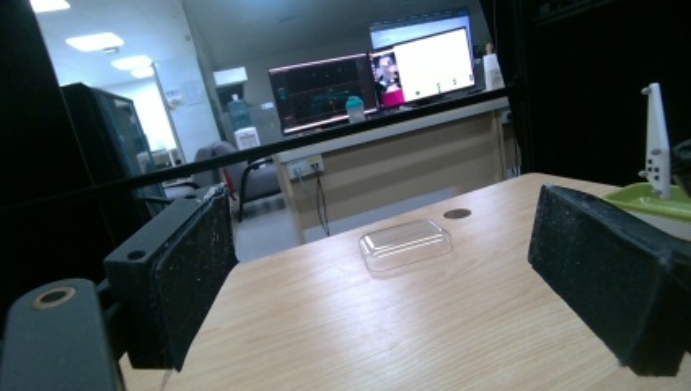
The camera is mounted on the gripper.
Need the closer of the spot at pixel column 331, row 206 and the spot at pixel column 171, row 139 to the camera.
The spot at pixel column 331, row 206 is nearer the lens.
Can you tell how much farther the camera is from the spot at pixel column 127, row 88 than from the spot at pixel column 631, row 194? Roughly is fine.
Depth difference is 3.2 meters.
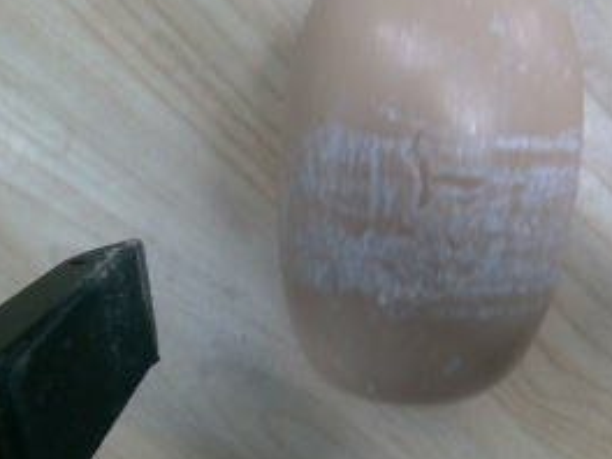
Need the closer of the spot at pixel column 63, row 212 and the soap at column 427, row 181 to the camera.
The soap at column 427, row 181 is nearer the lens.
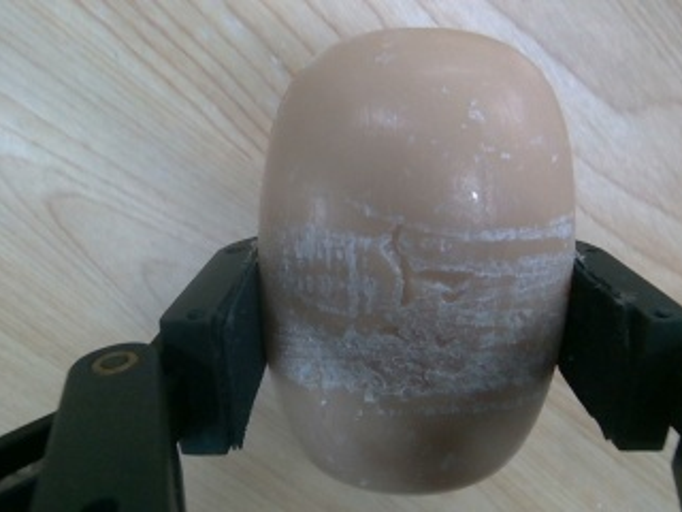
Need the closer of the tan soap bar at column 414, row 257 and the spot at pixel column 627, row 101 to the camera.
The tan soap bar at column 414, row 257 is nearer the lens.
